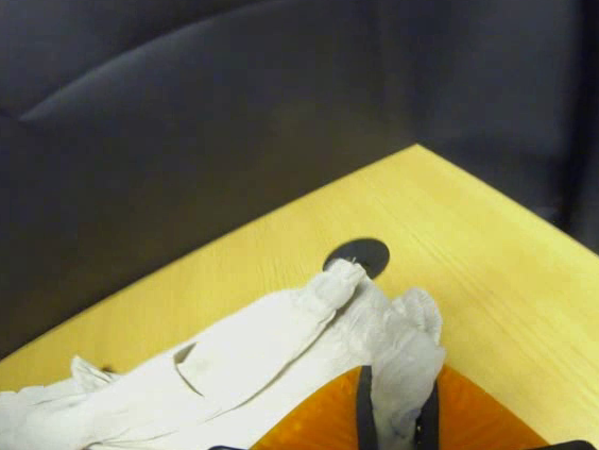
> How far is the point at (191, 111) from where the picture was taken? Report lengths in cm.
29.0 cm
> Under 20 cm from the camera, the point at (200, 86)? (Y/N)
N
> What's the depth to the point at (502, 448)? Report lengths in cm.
5.6 cm
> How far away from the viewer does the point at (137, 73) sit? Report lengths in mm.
251 mm
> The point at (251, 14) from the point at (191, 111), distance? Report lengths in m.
0.113 m
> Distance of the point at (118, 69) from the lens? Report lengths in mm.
242 mm
